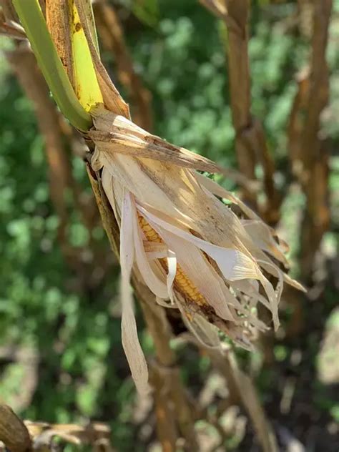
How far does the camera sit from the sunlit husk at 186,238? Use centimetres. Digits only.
63.4
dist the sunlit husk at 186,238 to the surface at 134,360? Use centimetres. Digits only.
9.3
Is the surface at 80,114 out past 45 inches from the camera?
No
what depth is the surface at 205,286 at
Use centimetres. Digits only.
65.7
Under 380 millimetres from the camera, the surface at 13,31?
No
